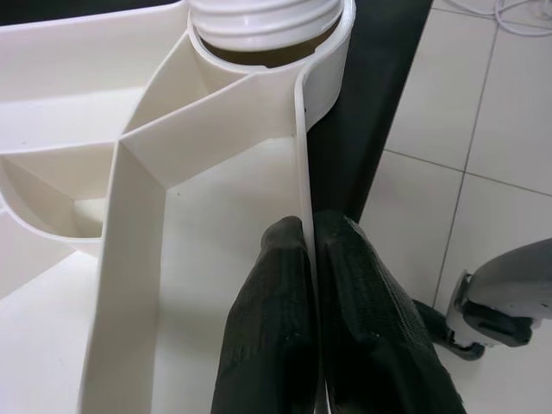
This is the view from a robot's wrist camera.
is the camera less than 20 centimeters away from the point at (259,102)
Yep
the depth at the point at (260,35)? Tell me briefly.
Along the camera's viewing axis, the point at (260,35) is 12.1 centimeters out.
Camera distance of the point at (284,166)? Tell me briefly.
The range from the camera to the point at (284,166) is 14.7 centimeters.
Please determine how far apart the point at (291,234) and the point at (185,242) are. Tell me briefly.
The straight-line distance between the point at (291,234) and the point at (185,242) is 7.6 centimeters.
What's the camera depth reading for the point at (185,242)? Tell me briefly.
The range from the camera to the point at (185,242) is 14.4 centimeters.
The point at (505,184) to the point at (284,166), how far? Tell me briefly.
Going straight from the point at (505,184) to the point at (284,166) covers 89.3 centimeters.
